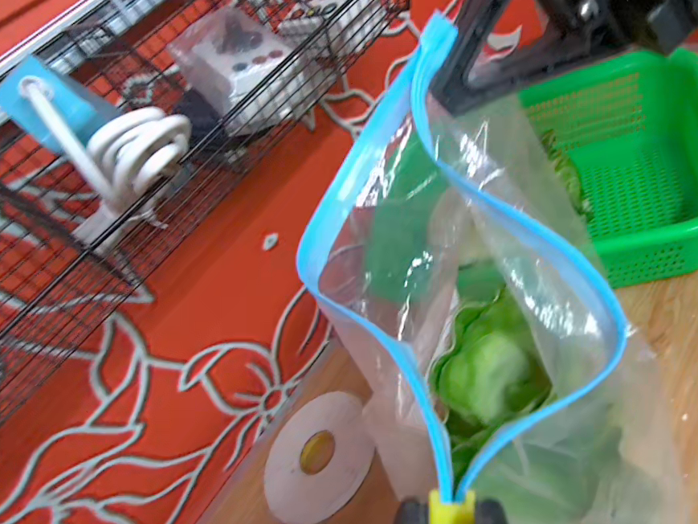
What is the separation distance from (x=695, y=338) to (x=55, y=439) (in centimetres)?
56.4

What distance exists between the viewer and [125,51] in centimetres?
48.5

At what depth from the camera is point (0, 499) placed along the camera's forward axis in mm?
530

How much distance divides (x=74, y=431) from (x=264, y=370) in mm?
183

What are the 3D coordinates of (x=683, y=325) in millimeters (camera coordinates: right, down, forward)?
(297, 54, 435)

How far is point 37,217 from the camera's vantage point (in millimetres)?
490

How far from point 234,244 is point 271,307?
0.276 feet

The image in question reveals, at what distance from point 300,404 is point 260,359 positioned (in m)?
0.066

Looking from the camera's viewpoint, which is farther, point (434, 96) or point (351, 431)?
point (351, 431)

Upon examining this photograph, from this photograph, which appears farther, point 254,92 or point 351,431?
point 351,431

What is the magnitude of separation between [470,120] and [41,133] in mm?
246

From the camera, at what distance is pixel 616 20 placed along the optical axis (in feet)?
0.641

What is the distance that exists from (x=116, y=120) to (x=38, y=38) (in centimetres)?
16.6

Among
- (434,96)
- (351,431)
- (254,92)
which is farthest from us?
(351,431)

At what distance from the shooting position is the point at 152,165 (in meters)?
0.339

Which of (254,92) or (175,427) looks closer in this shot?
(254,92)

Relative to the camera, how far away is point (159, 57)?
50.4 cm

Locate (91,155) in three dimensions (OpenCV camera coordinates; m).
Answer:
(-0.137, -0.057, 0.332)

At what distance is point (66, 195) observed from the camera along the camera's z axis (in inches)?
19.69

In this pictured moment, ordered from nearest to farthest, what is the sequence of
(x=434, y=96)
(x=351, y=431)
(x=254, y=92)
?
(x=434, y=96)
(x=254, y=92)
(x=351, y=431)

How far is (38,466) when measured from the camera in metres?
0.543

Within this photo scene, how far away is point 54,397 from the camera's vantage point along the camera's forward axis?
0.539m

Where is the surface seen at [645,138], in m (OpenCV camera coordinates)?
(0.348, -0.136, 0.571)
